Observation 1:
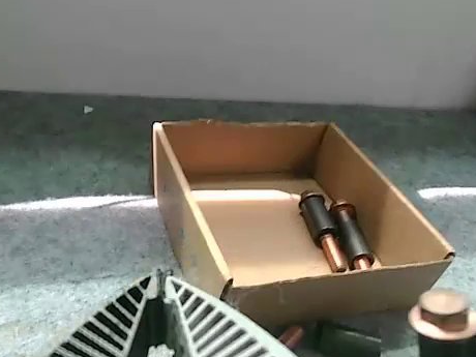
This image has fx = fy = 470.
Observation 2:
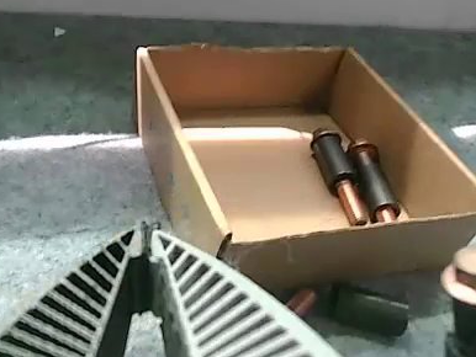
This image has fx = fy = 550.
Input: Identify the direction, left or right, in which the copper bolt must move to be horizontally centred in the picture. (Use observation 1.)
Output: left
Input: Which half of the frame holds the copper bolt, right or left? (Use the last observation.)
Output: right
